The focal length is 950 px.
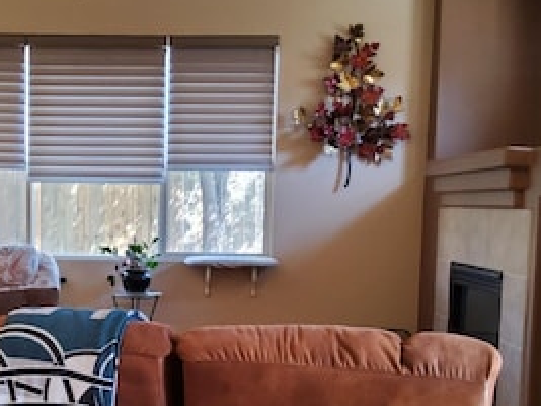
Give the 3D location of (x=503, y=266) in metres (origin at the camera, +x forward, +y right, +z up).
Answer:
(5.06, 1.17, -0.34)

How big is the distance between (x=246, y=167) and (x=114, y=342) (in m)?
4.10

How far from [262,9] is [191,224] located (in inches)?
58.9

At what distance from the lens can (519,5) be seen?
257 inches

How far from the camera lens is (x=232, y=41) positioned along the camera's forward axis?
6.51 m

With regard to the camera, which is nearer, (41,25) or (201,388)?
(201,388)

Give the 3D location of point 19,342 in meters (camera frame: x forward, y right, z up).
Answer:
(2.52, -0.68, -0.37)

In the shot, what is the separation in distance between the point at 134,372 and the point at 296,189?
13.6 ft

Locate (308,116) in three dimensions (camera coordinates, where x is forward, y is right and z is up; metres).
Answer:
(6.58, 0.24, 0.57)

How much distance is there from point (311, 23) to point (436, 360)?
4.42 metres

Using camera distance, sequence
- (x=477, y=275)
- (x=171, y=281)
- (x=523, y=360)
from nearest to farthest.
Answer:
(x=523, y=360) < (x=477, y=275) < (x=171, y=281)

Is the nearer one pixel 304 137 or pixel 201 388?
pixel 201 388

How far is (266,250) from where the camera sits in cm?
660

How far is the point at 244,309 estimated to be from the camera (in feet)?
21.5

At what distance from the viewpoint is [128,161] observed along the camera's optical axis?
21.2 feet

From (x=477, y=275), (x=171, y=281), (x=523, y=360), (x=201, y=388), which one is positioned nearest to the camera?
(x=201, y=388)

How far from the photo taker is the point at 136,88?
6.48m

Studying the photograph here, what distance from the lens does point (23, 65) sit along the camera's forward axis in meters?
6.42

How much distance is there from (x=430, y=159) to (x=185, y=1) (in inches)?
76.0

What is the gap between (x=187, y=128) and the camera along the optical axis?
6504 millimetres

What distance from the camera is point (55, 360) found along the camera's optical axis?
2.49 meters

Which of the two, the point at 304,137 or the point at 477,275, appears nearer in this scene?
the point at 477,275

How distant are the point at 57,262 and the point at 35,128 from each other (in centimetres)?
92
